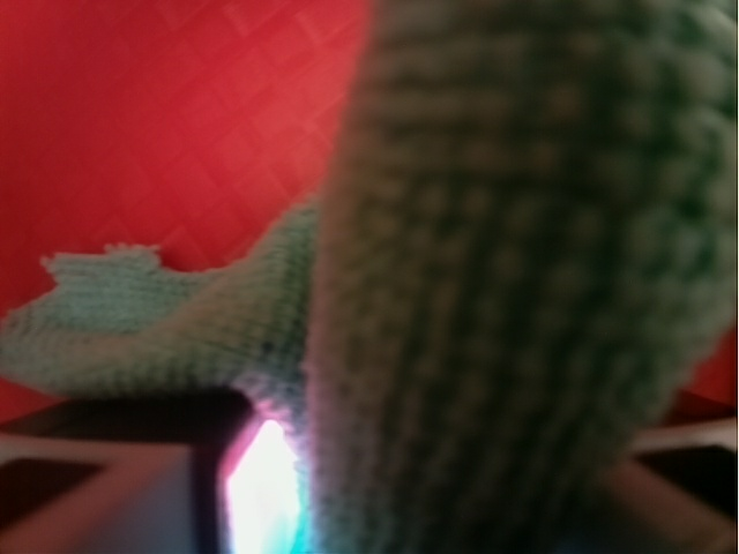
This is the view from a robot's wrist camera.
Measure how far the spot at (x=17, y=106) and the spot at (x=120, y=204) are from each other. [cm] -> 2.7
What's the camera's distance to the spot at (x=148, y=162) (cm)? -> 6.1
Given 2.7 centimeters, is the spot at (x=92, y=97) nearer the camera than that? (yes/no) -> no
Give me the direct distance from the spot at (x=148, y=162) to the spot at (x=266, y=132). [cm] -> 2.0
